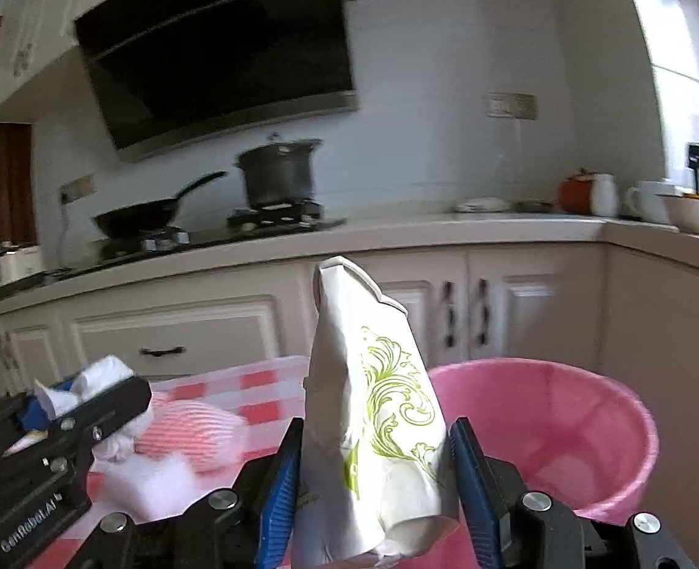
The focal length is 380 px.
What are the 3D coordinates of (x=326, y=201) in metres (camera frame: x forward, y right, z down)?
(1.246, -0.078, -0.279)

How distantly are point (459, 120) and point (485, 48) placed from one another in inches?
12.13

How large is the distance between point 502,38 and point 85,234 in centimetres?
182.2

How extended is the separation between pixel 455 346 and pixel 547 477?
1.256ft

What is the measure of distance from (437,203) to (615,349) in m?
0.754

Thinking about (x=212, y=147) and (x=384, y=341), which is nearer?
(x=384, y=341)

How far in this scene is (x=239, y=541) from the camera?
63 mm

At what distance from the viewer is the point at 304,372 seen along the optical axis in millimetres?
581

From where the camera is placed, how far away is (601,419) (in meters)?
0.280

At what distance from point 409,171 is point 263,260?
0.693 metres

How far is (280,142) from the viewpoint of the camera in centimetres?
95.9

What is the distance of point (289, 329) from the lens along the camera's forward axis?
74.1 cm

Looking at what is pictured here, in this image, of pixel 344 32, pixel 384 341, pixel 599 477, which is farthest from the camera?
pixel 344 32

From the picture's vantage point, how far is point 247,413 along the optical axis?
0.466 metres

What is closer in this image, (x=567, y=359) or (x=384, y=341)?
(x=384, y=341)

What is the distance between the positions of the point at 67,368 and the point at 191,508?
1129 millimetres

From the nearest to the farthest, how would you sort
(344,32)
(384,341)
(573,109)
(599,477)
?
(384,341), (599,477), (344,32), (573,109)

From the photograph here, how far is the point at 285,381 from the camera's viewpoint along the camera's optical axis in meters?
0.554

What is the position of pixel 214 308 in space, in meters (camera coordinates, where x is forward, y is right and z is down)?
(0.754, -0.282, 0.044)

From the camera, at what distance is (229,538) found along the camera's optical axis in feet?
0.209

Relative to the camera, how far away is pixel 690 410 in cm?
35.4

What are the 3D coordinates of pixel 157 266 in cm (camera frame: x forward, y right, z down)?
(72.2, -40.2, -4.7)

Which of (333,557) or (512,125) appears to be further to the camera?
(512,125)
